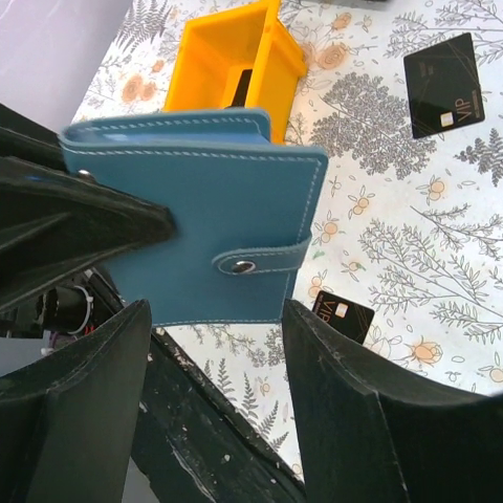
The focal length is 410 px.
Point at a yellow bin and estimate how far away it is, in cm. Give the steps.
Pixel: (238, 58)
Edge pixels: (181, 44), (299, 77)
Apparent size = sqrt((299 - 181)**2 + (77 - 44)**2) = 123 px
Physical size ~ 13.2 cm
Depth = focal length * physical size / apparent size = 410 * 13.2 / 123 = 44.0 cm
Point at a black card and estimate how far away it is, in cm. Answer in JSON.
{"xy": [441, 72], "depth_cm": 35.1}
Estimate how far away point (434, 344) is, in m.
0.31
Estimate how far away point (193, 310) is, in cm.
19.6
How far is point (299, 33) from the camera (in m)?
0.45
